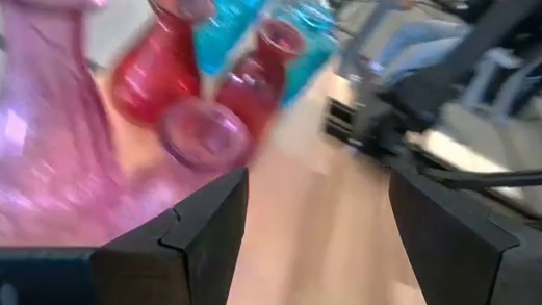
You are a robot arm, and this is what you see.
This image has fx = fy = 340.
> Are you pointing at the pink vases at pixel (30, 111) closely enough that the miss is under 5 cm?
no
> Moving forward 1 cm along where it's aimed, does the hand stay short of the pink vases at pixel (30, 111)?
yes
